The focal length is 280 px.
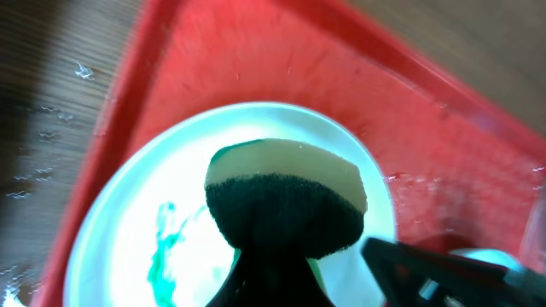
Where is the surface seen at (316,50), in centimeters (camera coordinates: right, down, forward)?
(2.8, -6.7, 17.8)

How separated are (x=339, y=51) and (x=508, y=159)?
8.47 inches

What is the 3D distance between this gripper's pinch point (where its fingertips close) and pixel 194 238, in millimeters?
79

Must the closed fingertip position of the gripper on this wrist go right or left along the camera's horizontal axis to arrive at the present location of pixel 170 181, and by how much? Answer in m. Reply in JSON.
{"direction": "left", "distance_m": 0.056}

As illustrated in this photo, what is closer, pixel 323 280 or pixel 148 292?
pixel 148 292

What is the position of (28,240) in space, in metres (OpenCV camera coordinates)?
(-0.118, 0.041, 0.132)

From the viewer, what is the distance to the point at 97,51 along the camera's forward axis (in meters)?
0.136

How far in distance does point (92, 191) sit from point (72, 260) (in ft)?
0.123

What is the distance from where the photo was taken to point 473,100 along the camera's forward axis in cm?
22.2

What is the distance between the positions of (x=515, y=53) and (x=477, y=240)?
0.182m

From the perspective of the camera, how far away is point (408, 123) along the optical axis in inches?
8.38

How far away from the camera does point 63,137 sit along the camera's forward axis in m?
0.133

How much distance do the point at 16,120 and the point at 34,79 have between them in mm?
20

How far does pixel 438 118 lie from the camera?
22.5cm

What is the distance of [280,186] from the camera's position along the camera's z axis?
0.095 m

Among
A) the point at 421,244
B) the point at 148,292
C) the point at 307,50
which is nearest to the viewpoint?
the point at 148,292

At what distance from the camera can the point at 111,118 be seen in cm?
13.3

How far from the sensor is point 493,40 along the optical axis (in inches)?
9.78

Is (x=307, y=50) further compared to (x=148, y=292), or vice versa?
(x=307, y=50)

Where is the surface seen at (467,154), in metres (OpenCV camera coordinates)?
(0.171, 0.000, 0.242)

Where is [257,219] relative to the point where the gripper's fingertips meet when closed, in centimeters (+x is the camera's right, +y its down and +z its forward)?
(-0.4, -1.2, -0.3)

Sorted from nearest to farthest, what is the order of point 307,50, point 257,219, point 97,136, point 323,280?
point 257,219 < point 97,136 < point 307,50 < point 323,280

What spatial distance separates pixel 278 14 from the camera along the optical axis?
0.544ft

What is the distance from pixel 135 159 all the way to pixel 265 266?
0.333 ft

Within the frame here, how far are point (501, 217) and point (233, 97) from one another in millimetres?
288

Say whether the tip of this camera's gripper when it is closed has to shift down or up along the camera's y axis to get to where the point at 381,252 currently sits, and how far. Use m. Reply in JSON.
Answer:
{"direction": "down", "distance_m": 0.032}

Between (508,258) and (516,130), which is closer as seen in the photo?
(516,130)
